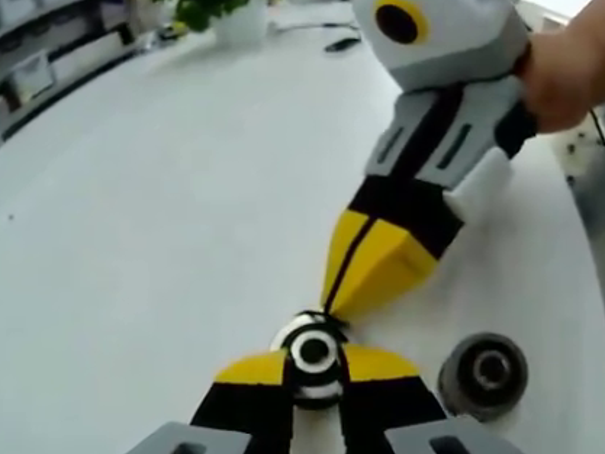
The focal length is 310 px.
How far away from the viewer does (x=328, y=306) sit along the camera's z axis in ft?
0.44

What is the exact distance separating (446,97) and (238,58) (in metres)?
0.55

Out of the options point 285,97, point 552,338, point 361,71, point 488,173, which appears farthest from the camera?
point 361,71

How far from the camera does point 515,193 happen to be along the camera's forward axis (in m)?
0.20

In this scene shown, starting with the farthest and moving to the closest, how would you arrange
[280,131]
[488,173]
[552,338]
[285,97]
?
[285,97], [280,131], [552,338], [488,173]

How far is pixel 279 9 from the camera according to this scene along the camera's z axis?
124.7cm

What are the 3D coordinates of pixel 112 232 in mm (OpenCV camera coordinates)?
(-157, 7, 221)

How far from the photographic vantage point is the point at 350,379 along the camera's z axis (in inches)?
3.36

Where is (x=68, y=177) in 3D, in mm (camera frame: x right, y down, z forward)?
(-296, -57, 304)

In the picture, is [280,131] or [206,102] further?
[206,102]

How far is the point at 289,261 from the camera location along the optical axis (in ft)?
0.60

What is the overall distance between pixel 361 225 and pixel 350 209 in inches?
0.65

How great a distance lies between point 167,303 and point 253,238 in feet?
0.23

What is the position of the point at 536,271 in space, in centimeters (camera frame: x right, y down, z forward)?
(14.6, 3.1, 15.2)

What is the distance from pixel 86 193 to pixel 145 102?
0.839ft

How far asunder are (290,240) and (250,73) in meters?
0.39

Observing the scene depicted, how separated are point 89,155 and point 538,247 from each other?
1.613 feet

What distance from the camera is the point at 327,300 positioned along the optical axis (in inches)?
5.28

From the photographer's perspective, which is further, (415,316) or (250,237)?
(250,237)

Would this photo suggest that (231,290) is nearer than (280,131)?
Yes

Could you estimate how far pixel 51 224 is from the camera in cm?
24.1

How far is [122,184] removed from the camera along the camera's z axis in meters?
0.27

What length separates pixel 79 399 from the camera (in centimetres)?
12.3
